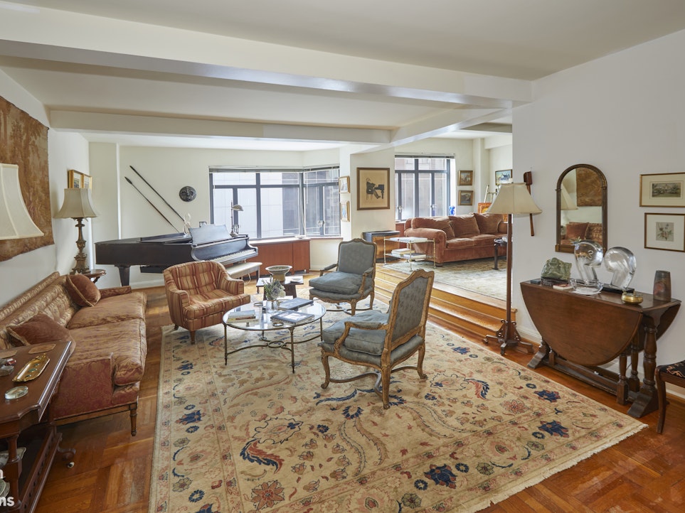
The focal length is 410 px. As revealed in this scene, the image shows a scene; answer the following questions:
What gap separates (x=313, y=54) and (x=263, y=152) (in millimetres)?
5359

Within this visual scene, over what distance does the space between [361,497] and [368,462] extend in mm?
270

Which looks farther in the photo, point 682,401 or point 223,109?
point 223,109

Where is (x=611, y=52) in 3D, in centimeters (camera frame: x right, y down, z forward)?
(204, -155, 307)

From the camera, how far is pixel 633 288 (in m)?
3.05

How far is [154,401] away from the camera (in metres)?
3.06

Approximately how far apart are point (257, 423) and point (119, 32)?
8.35 feet

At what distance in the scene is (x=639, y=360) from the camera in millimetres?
3130

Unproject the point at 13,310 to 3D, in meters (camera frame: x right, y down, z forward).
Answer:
(-2.29, 0.37, 2.84)

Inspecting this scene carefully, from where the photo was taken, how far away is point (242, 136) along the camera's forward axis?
5.33 m

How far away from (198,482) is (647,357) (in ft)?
9.57

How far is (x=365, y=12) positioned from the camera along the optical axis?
2.32m

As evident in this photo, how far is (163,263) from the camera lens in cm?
523

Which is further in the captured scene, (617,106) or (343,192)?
(343,192)

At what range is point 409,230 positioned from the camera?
8.00 metres

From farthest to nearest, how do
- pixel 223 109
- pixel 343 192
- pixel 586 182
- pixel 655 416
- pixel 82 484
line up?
1. pixel 343 192
2. pixel 223 109
3. pixel 586 182
4. pixel 655 416
5. pixel 82 484

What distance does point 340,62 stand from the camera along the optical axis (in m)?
2.98

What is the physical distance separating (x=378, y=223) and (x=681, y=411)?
583 cm

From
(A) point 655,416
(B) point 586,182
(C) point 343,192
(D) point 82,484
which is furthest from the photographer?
(C) point 343,192

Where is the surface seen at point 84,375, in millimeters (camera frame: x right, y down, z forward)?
(-1504, 694, 2380)

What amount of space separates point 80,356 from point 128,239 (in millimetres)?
3468

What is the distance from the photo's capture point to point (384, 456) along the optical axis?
2293mm
